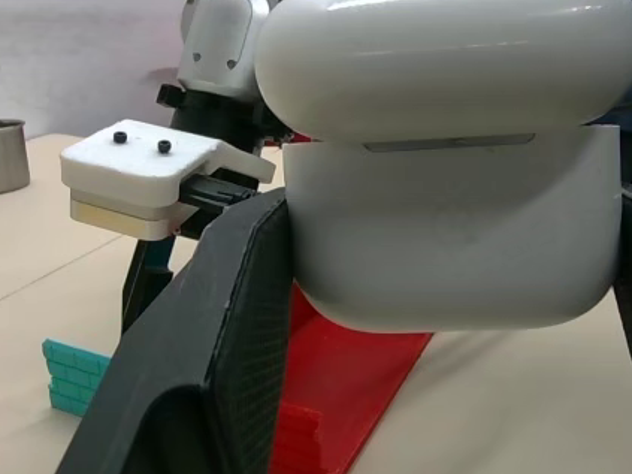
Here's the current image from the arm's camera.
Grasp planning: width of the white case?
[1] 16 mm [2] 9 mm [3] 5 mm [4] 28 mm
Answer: 4
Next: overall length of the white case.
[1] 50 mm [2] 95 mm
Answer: 1
